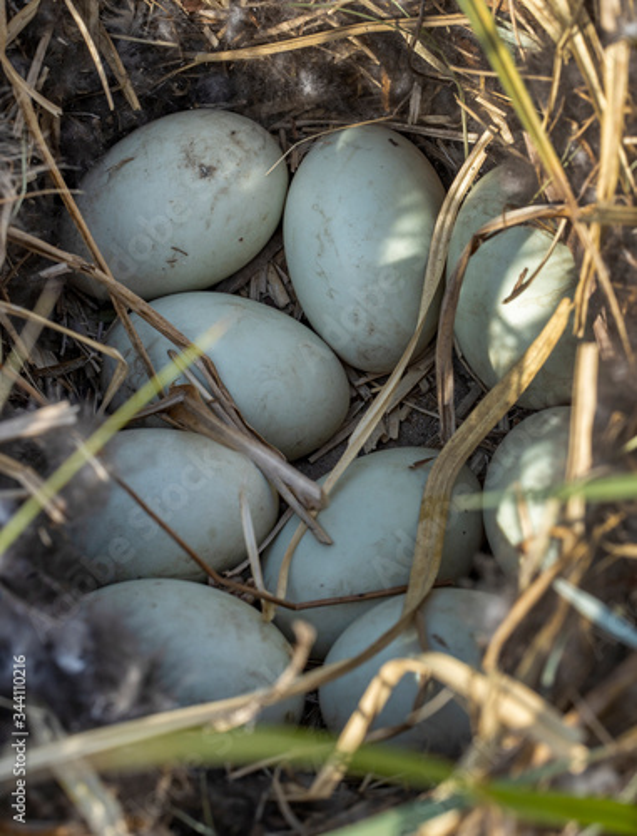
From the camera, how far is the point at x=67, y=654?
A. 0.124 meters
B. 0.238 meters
B

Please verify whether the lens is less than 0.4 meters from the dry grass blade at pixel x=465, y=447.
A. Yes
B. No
A

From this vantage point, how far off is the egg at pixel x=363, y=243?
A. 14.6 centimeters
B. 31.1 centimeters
B

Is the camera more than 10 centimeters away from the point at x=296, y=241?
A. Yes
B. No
A

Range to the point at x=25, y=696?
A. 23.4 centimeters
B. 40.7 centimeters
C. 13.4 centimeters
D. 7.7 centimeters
A

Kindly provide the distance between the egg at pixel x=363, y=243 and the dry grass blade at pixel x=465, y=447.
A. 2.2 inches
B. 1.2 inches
A

